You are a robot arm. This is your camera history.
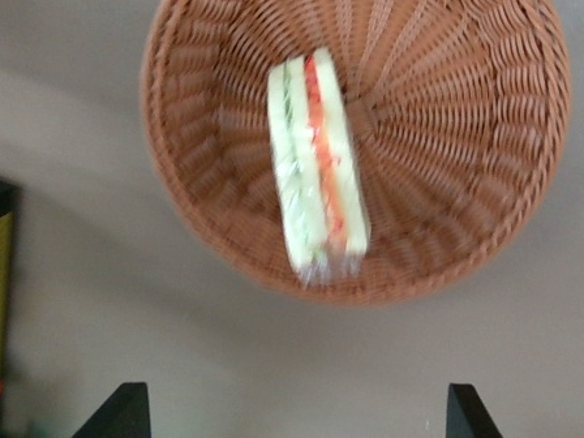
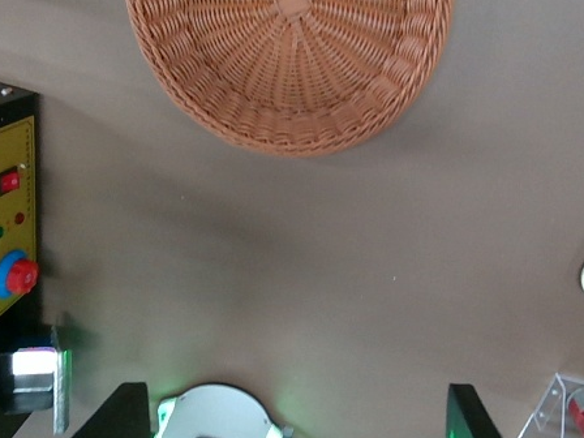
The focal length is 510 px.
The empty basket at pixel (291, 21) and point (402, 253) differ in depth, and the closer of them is the empty basket at pixel (291, 21).
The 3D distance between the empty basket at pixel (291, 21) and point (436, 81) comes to 159mm.
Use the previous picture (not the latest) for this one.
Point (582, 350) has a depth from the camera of 452mm.
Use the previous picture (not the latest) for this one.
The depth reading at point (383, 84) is 379mm.
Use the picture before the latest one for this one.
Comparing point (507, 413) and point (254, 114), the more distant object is point (507, 413).
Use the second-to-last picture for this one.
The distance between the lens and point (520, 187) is 357mm.
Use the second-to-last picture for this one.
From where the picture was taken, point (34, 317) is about 542mm away.
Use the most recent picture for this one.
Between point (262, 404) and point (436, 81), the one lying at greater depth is point (262, 404).
